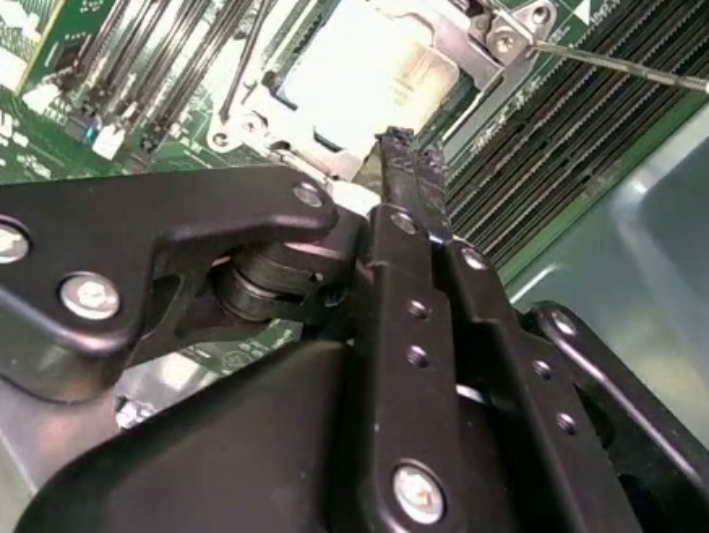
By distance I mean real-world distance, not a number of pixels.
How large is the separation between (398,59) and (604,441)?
0.413 ft

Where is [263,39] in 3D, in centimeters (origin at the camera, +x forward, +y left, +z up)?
(19.3, 2.8, 6.9)

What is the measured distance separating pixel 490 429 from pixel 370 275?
0.03m

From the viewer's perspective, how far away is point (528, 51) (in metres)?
0.20

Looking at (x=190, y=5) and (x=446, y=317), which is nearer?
(x=446, y=317)

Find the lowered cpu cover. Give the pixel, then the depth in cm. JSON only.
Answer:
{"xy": [463, 8], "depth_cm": 18.4}

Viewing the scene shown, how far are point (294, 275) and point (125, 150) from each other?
0.12m

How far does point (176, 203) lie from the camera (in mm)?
92

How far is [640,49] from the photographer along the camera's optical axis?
0.628 feet

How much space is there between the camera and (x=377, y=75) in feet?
0.63

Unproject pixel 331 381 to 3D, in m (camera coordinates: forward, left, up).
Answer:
(0.083, 0.003, -0.014)

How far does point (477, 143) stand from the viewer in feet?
0.70

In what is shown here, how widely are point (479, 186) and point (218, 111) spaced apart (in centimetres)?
9.2

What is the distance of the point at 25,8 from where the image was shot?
19.0 cm

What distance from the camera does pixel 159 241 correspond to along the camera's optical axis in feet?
0.28

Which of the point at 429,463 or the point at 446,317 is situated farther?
the point at 446,317

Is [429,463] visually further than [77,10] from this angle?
No

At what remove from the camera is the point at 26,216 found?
2.94 inches
